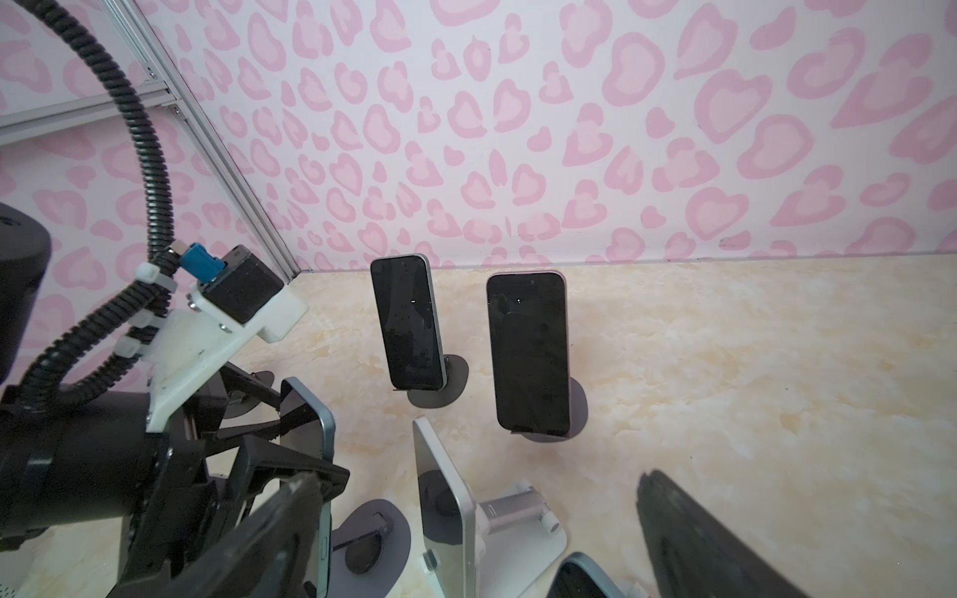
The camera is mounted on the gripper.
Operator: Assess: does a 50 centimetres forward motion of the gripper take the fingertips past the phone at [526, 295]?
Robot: yep
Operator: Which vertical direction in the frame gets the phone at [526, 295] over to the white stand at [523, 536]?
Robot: down
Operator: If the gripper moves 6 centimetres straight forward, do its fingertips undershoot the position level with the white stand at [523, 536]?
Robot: yep
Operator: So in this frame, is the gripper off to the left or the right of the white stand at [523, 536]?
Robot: left
